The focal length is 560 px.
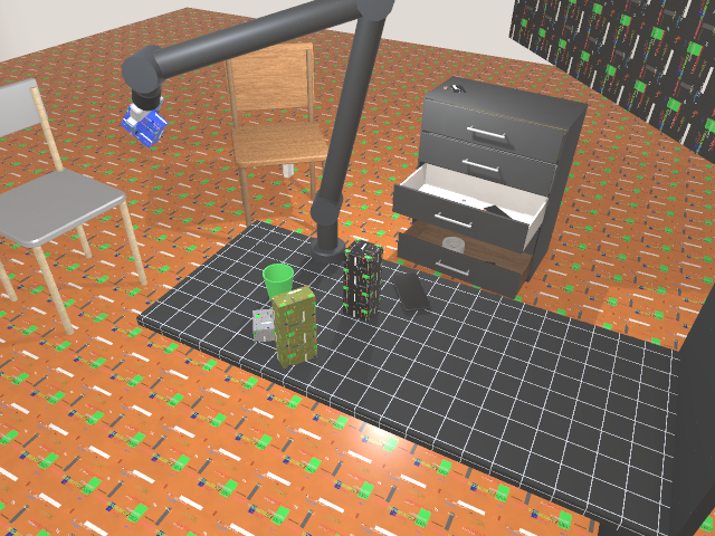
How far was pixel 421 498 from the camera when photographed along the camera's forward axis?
172.2cm

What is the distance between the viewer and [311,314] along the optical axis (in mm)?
1223

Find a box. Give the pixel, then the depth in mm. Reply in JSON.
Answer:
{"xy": [146, 127], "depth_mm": 1450}

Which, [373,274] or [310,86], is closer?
[373,274]

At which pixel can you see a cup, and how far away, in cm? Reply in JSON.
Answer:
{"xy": [278, 275], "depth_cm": 147.6}

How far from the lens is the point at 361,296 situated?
1.372 m

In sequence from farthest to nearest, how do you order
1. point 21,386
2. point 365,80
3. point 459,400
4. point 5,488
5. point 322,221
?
1. point 21,386
2. point 5,488
3. point 322,221
4. point 365,80
5. point 459,400

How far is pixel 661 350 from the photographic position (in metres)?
1.353

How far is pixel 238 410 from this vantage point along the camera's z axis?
1975mm

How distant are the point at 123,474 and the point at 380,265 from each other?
1111 millimetres

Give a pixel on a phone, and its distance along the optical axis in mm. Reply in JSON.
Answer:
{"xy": [411, 292], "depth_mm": 1497}

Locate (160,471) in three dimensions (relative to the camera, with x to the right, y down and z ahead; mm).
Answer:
(-627, 648, 1777)

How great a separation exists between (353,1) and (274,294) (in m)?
0.710

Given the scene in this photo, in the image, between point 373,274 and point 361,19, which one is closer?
point 361,19

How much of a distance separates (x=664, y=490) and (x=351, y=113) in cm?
103.1

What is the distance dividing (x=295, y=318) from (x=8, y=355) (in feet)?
5.125

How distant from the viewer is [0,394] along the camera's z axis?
2.009 metres

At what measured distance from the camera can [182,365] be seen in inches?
84.16

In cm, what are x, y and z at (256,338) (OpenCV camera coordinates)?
(-24.2, 17.0, 133.8)

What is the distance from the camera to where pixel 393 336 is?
1.371 m
